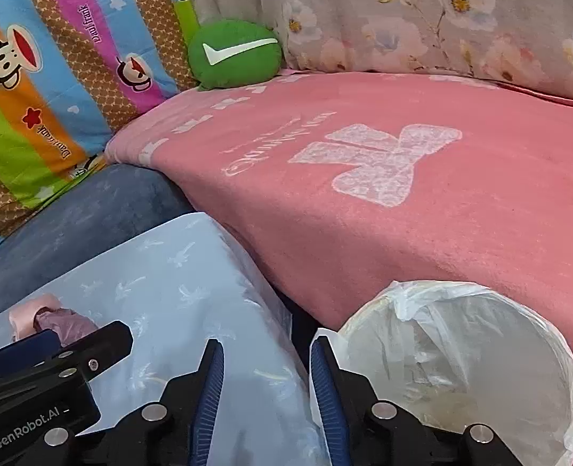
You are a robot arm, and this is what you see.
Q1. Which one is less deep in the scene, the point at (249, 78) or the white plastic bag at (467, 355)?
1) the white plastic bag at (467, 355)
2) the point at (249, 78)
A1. 1

